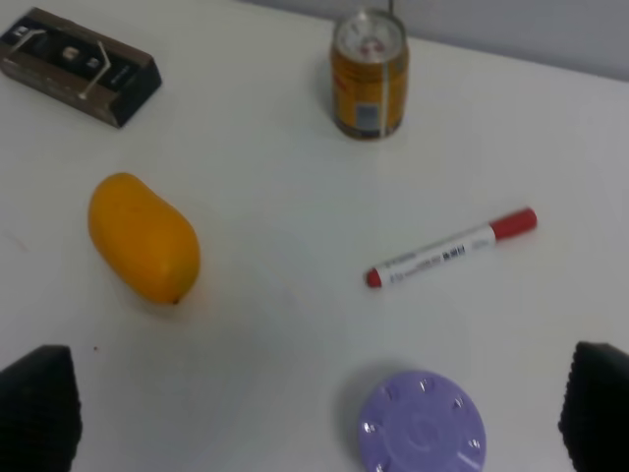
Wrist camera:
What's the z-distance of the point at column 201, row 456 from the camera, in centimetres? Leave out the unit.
39.2
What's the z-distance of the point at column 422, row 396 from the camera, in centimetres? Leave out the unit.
34.5
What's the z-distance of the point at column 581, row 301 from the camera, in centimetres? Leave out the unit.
43.4
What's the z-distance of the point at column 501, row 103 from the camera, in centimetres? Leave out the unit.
52.5
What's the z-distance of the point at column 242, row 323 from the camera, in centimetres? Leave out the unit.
43.6
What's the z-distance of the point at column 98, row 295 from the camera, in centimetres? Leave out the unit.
45.3
